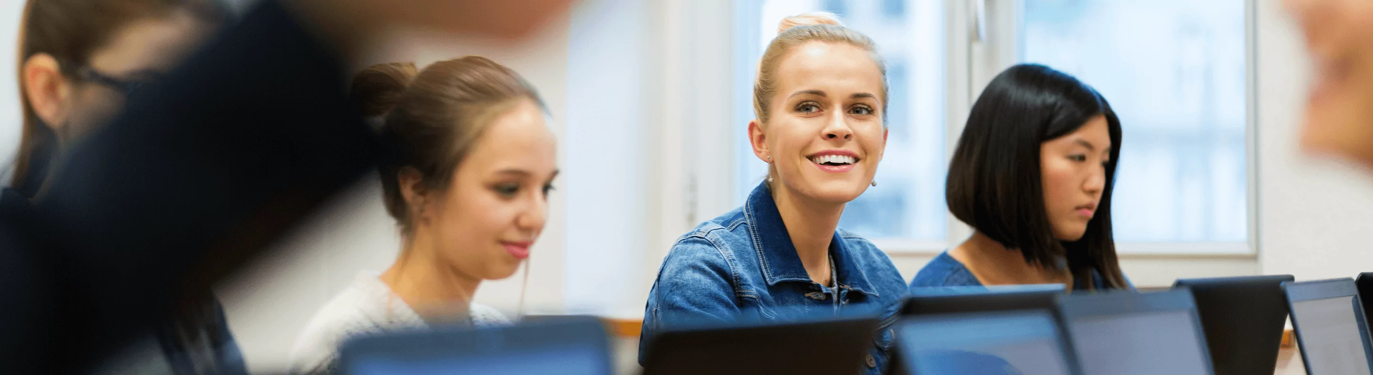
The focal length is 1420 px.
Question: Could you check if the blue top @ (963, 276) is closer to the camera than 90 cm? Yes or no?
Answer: no

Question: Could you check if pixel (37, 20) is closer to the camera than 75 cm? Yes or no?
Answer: no

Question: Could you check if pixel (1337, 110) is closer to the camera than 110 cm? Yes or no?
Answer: no

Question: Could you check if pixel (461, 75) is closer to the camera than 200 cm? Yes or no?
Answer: yes

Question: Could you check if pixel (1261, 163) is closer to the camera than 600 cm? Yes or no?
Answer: yes

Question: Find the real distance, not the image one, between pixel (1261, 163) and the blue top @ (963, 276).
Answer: 0.999 m

